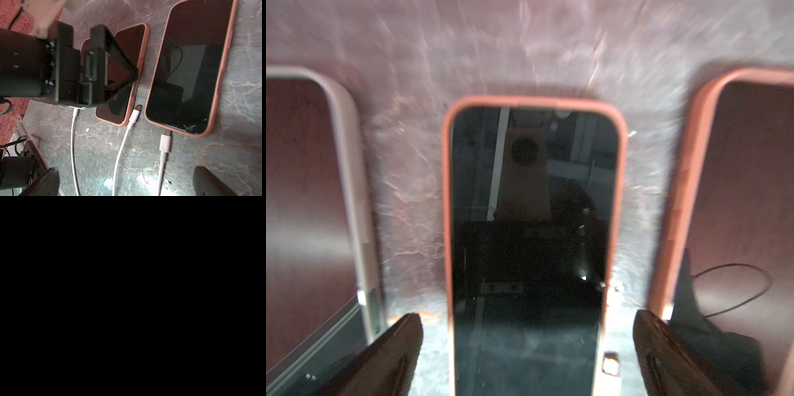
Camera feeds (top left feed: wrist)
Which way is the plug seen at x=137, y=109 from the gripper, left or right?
right
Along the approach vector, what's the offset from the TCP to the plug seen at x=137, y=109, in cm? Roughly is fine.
around 11 centimetres
